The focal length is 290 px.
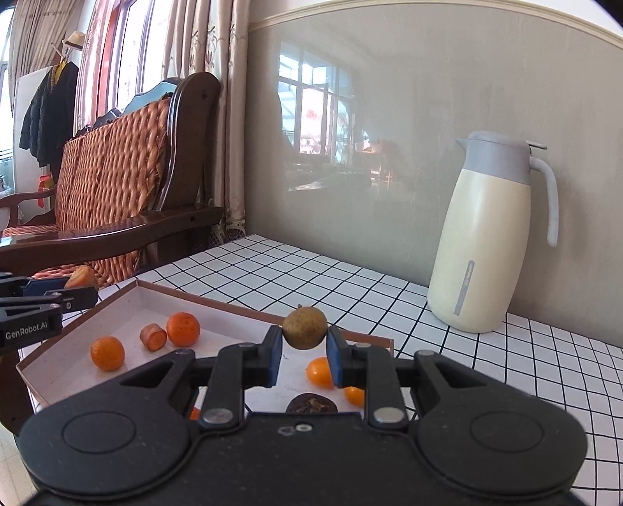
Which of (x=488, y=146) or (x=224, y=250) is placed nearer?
(x=488, y=146)

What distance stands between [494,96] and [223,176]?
635mm

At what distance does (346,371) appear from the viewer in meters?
0.095

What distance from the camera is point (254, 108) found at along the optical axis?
647 mm

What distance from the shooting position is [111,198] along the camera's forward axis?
735 millimetres

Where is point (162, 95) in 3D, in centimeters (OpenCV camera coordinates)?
(-40.0, -47.9, 64.9)

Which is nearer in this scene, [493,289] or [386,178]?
[493,289]

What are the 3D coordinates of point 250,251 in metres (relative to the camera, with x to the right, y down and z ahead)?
(-0.114, -0.029, 0.611)

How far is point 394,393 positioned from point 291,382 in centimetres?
23.3

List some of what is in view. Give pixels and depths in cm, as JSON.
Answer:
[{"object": "small oranges", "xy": [182, 329], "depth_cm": 30.1}, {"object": "jug", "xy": [490, 249], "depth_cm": 32.0}, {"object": "brown fruit", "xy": [305, 327], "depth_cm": 14.1}]

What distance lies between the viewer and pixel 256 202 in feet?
2.404

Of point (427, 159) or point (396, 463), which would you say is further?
point (427, 159)

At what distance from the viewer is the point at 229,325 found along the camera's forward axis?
329 mm

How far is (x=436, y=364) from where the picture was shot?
0.081 m

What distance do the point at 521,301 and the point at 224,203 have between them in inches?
28.19

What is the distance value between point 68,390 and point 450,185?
2.066 feet

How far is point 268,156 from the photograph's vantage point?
670 mm

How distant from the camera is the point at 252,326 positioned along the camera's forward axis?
1.052 feet
